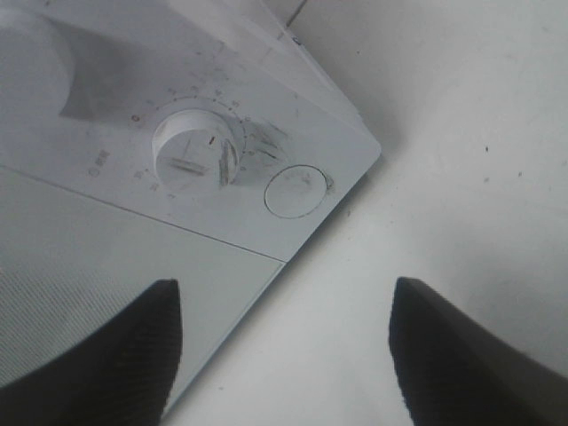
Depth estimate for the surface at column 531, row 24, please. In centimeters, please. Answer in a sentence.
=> The surface at column 531, row 24 appears at a camera distance of 21.9 centimeters.
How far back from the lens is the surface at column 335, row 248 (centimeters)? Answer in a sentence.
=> Relative to the camera, the surface at column 335, row 248 sits at a depth of 26.8 centimeters.
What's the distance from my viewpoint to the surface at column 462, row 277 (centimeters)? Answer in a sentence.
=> Relative to the camera, the surface at column 462, row 277 sits at a depth of 19.8 centimeters.
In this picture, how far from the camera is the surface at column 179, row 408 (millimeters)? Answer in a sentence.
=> The camera is separated from the surface at column 179, row 408 by 344 millimeters.
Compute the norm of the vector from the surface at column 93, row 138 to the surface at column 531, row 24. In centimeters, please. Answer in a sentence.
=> The distance from the surface at column 93, row 138 to the surface at column 531, row 24 is 21.3 centimeters.
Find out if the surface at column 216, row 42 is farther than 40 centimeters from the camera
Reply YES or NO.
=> NO.
